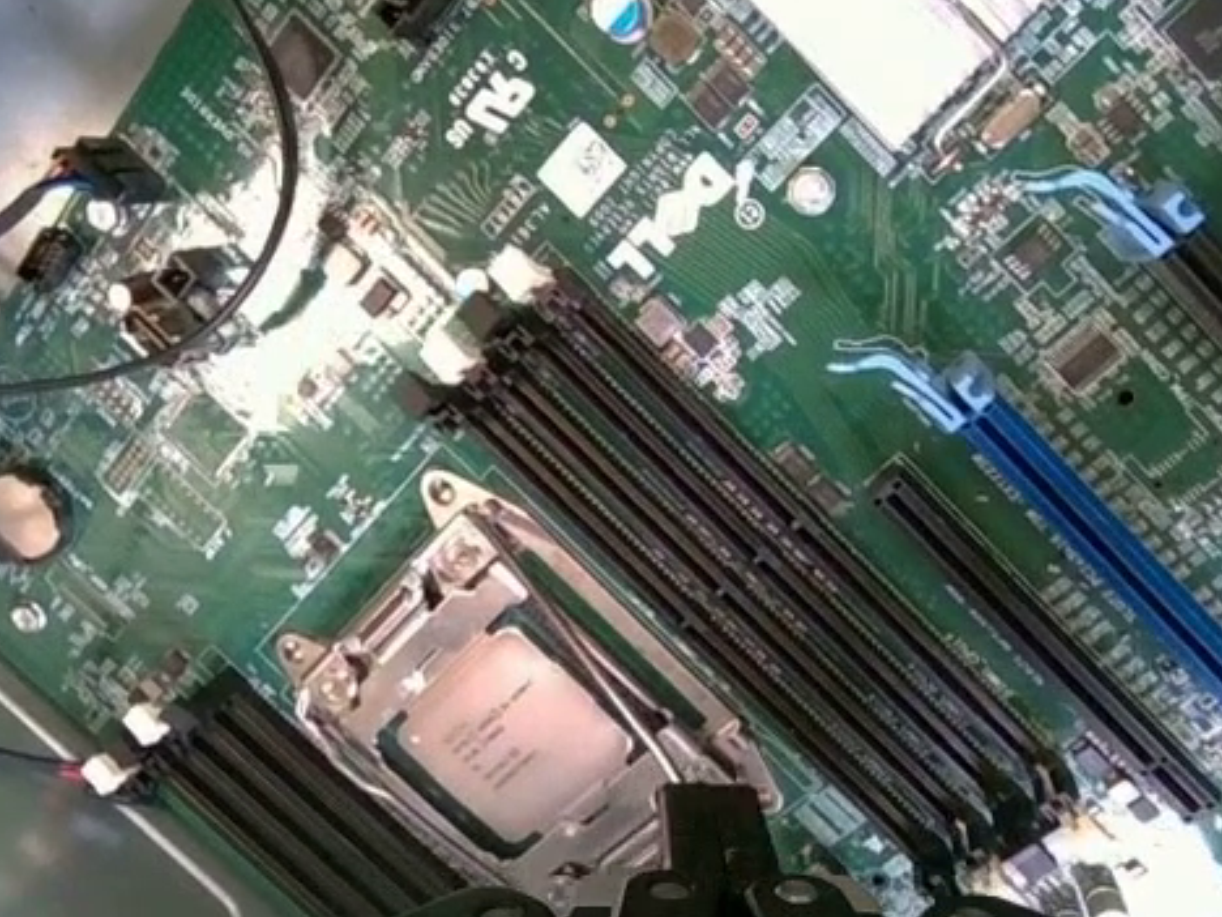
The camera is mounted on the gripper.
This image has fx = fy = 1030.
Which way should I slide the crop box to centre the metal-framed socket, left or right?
Left
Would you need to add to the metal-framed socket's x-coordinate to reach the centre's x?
Yes
